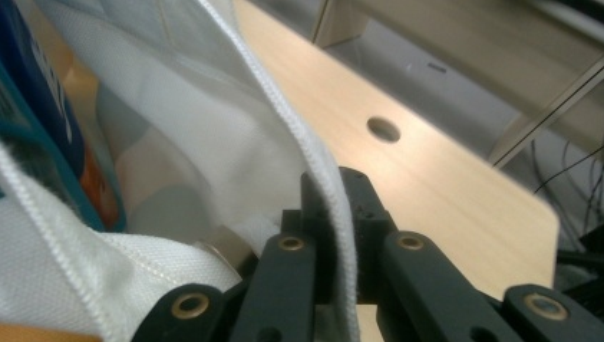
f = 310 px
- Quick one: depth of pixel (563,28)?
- 1.18 m.
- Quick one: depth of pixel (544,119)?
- 1.36 m.
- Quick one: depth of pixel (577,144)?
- 1.34 m.
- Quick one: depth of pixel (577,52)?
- 1.19 m.
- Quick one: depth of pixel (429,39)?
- 1.51 m.
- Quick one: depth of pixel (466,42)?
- 1.41 m.
